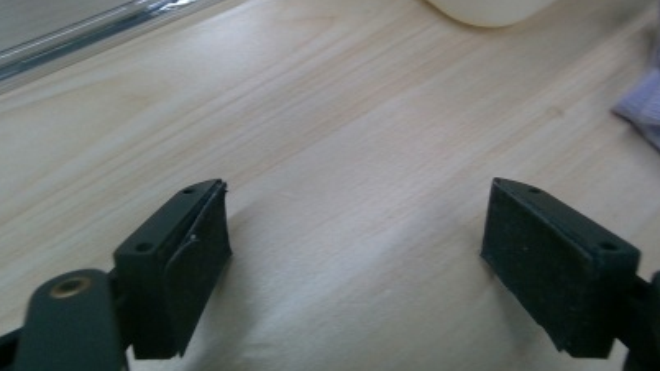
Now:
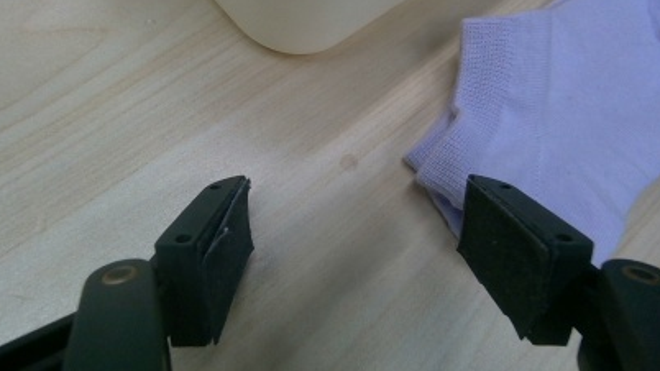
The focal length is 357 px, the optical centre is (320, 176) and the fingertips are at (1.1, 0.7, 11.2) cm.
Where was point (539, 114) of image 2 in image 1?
out of view
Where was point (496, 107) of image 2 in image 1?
out of view
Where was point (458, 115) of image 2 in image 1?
out of view
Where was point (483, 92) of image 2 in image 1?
out of view
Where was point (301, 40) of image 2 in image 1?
[495, 12]
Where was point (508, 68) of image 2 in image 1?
out of view
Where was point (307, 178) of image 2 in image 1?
[517, 123]
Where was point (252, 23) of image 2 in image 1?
[449, 3]
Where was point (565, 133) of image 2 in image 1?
out of view
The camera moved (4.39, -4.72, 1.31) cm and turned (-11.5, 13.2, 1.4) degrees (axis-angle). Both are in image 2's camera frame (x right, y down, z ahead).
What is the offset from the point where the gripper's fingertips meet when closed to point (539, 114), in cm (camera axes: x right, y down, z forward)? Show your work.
Match in image 1: out of view, so can't triangulate
Depth by eye ≈ 14.2 cm
Right of the camera = (x - centre x) · depth / focal length = (539 - 320) · 14.2 / 357 = 8.7 cm
Down from the camera = (y - centre y) · depth / focal length = (114 - 176) · 14.2 / 357 = -2.5 cm
From the fingertips = (right, down, depth) - fingertips = (8.7, -2.5, 14.2) - (1.1, 0.7, 11.2) = (7.6, -3.2, 3.0) cm
Between the fingers? no
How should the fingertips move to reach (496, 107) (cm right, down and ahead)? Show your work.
Match in image 1: out of view, so can't triangulate
Depth by eye ≈ 13.6 cm
Right of the camera = (x - centre x) · depth / focal length = (496 - 320) · 13.6 / 357 = 6.7 cm
Down from the camera = (y - centre y) · depth / focal length = (107 - 176) · 13.6 / 357 = -2.6 cm
From the fingertips = (right, down, depth) - fingertips = (6.7, -2.6, 13.6) - (1.1, 0.7, 11.2) = (5.6, -3.3, 2.4) cm
Between the fingers? no
